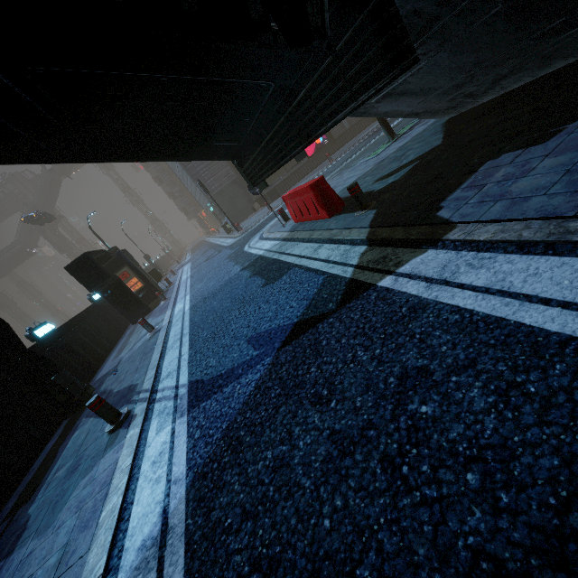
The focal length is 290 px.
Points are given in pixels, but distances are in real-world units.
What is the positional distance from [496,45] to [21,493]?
1091cm

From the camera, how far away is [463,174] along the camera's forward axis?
4195mm

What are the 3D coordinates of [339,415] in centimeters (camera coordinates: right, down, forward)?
(38, 97, 221)

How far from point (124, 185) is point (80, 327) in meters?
68.2

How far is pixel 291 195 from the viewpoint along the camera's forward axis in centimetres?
825

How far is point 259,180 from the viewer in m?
6.34

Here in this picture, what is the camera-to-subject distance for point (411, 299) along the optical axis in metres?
2.78

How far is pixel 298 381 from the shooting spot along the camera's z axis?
2842 millimetres

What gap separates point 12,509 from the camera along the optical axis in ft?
15.8

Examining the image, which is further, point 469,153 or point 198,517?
point 469,153

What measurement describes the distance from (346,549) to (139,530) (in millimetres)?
2097

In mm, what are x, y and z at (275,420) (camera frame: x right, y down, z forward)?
(-118, 1182, 2600)

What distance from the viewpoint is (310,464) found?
2025 millimetres

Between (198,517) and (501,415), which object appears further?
(198,517)

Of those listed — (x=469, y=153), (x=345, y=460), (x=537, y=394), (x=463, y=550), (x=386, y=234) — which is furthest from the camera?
(x=469, y=153)

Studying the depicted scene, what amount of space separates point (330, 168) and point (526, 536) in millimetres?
16635

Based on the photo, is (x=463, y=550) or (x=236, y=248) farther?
(x=236, y=248)

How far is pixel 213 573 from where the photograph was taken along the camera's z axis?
6.01 ft

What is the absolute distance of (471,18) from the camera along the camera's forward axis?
3.75 meters

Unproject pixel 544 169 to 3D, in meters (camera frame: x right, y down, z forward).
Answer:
(2.69, -1.26, 3.04)

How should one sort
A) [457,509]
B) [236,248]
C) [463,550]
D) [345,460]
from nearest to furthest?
[463,550], [457,509], [345,460], [236,248]

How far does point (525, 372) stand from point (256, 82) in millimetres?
3430

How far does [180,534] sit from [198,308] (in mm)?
6507
